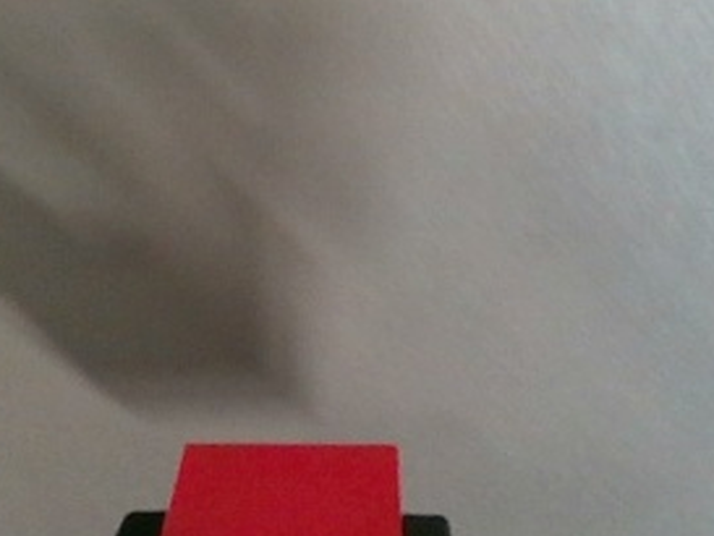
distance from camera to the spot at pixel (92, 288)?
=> 8 inches
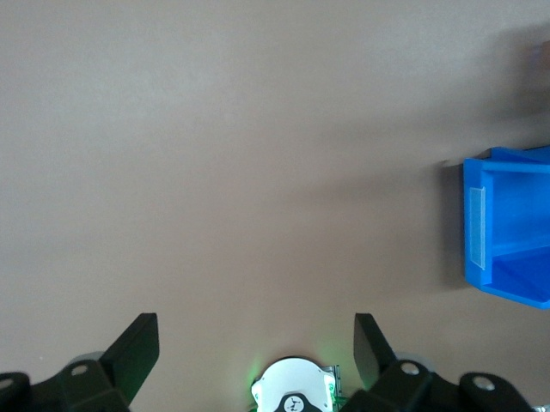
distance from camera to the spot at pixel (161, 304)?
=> 27 inches
